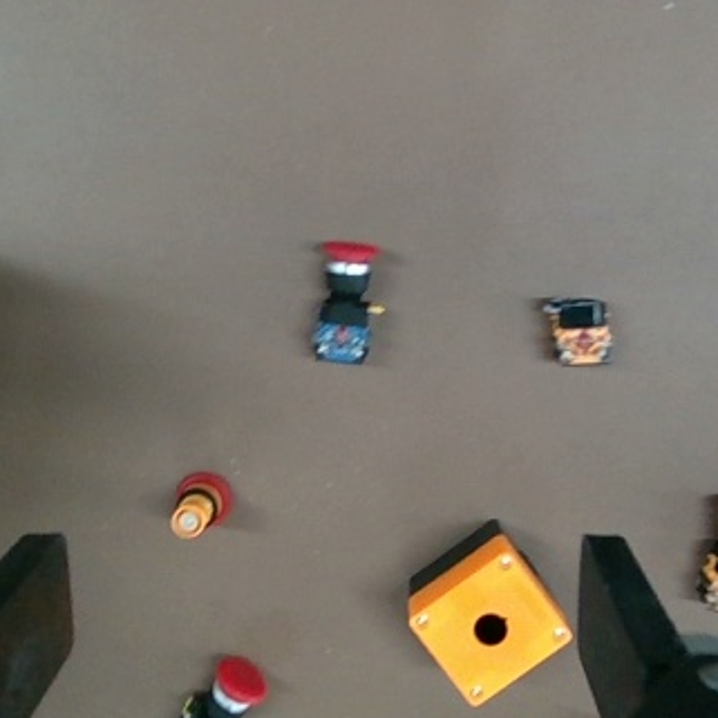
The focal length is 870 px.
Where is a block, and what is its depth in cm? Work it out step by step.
Location: (484, 611)
Opposite edges: (442, 557), (524, 672)
Apparent size = √((524 - 442)² + (672 - 557)²) = 141 px
True size ≈ 8.8 cm
Depth = focal length × true size / apparent size = 870 × 8.8 / 141 = 54.3 cm
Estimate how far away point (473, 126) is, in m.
0.59
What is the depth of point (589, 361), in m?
0.57
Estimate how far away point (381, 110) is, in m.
0.59
